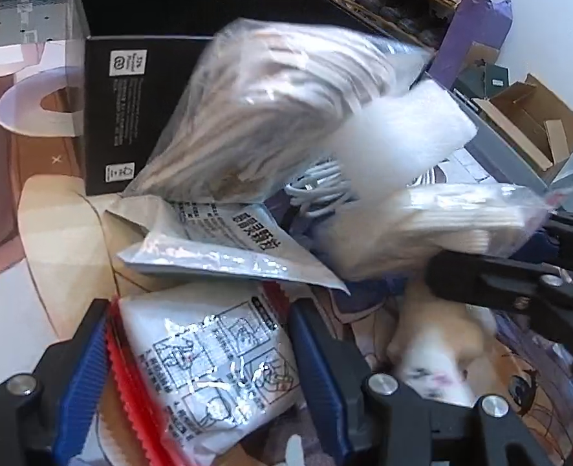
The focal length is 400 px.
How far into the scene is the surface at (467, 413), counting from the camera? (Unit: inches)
Around 3.1 inches
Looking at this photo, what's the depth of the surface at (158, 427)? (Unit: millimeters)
Around 98 millimeters
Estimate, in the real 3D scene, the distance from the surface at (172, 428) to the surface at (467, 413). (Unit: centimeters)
Around 7.5 centimeters
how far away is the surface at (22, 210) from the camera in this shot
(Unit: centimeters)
Around 13.9 centimeters
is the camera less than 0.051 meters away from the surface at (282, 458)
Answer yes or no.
No
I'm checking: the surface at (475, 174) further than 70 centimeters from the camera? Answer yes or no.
No
